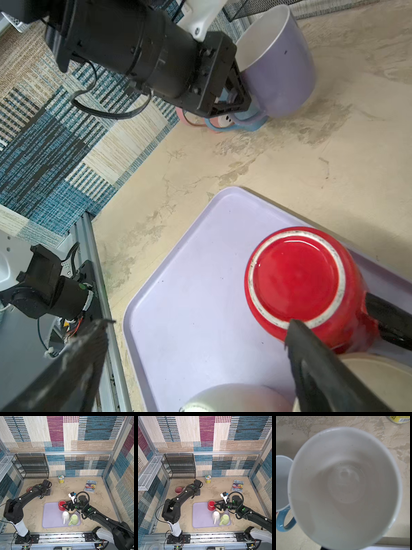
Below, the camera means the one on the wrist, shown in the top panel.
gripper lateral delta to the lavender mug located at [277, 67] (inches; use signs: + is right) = 3.6
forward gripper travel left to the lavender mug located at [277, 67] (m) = 0.227
